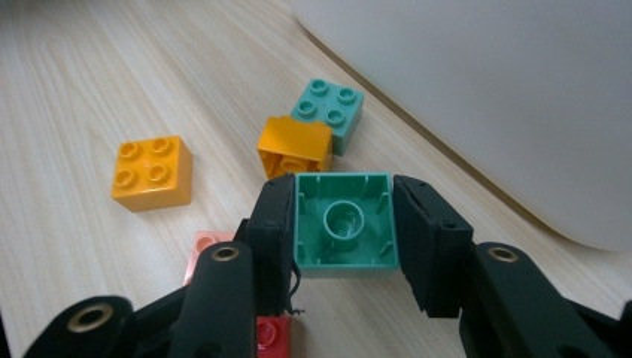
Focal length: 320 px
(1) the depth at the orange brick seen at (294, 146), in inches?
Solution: About 5.7 inches.
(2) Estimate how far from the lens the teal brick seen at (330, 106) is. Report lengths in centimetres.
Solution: About 17.0 centimetres.
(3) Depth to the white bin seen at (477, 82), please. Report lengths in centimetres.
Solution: About 12.6 centimetres.
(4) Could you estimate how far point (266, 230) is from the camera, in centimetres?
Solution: About 7.4 centimetres.
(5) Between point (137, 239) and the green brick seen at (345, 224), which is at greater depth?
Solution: Point (137, 239).
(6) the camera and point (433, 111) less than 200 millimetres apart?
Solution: Yes.
